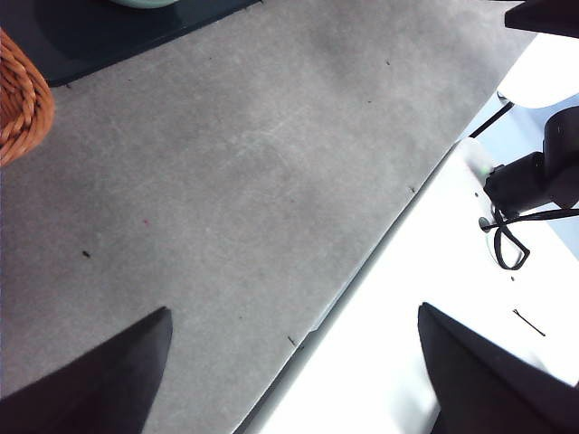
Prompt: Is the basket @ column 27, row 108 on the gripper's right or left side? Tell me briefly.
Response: Hmm, left.

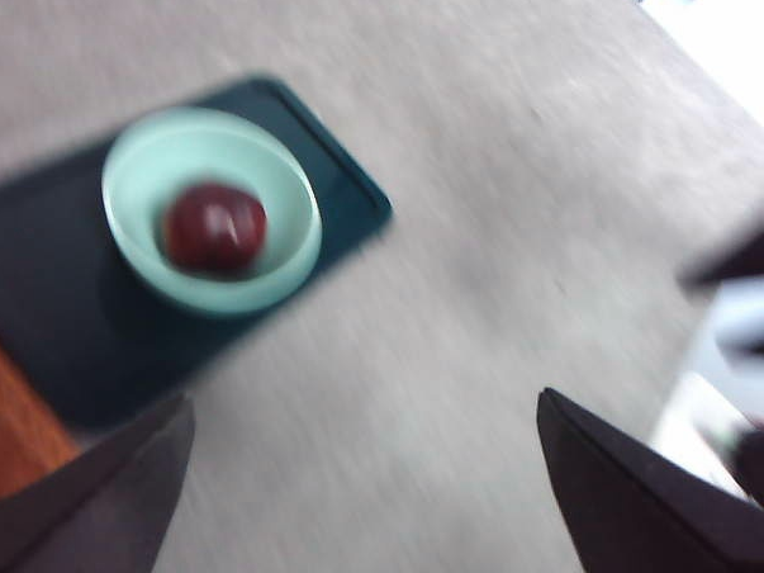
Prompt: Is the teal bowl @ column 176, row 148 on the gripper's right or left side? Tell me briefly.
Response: Hmm, left.

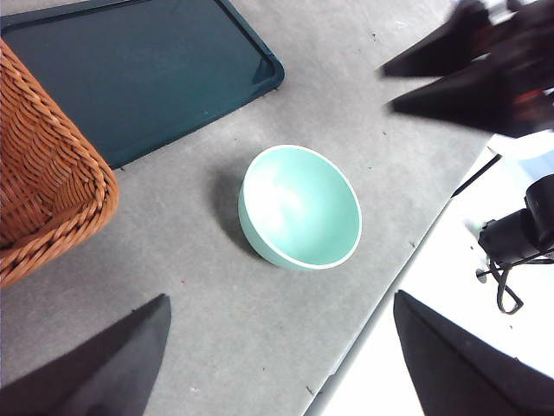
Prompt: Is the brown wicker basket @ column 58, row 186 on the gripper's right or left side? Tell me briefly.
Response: Hmm, left.

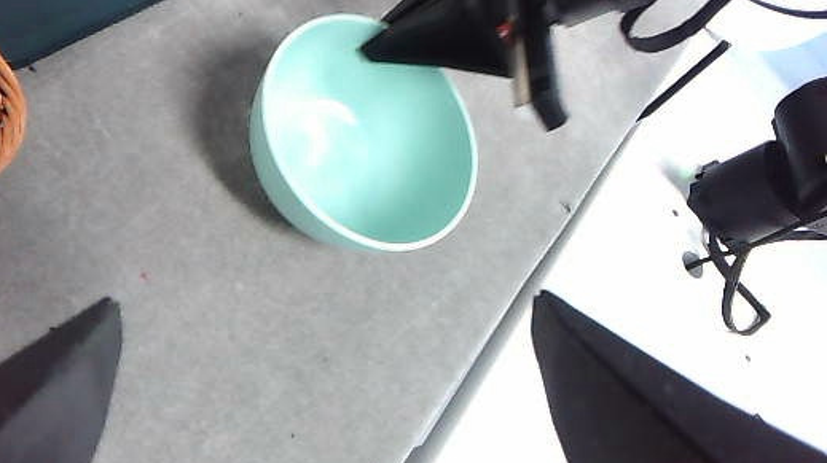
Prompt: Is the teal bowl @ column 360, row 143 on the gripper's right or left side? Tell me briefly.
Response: Hmm, right.

